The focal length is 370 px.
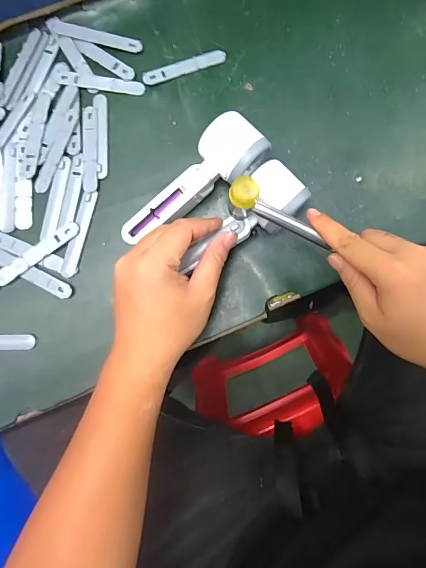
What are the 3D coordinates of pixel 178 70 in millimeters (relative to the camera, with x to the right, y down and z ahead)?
(-38, -242, 393)

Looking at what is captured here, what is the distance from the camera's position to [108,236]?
40.2cm

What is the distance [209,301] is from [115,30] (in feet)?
1.078

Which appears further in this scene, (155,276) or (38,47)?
(38,47)

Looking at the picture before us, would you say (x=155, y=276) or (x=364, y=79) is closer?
(x=155, y=276)

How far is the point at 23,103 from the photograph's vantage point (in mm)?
404

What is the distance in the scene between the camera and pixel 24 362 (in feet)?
1.333

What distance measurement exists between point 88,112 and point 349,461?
18.44 inches

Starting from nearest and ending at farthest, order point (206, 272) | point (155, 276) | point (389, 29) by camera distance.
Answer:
point (155, 276)
point (206, 272)
point (389, 29)

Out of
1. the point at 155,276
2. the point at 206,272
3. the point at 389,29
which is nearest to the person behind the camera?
the point at 155,276

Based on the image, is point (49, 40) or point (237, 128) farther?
point (49, 40)

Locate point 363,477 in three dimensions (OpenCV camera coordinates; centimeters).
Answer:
(15.2, 18.8, 37.5)

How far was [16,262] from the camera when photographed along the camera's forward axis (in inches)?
15.84

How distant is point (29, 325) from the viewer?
40.7 centimetres

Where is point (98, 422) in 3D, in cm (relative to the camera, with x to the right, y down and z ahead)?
(-8.2, 10.0, 30.6)

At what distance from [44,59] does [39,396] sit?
14.03 inches

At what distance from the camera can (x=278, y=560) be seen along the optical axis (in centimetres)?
32.8

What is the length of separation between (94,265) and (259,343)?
0.795m

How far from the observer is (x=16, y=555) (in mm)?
293

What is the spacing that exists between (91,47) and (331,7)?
0.926 feet

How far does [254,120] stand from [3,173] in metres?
0.272

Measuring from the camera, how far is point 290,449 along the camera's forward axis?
0.432 meters

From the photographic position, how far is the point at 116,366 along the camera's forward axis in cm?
31.6
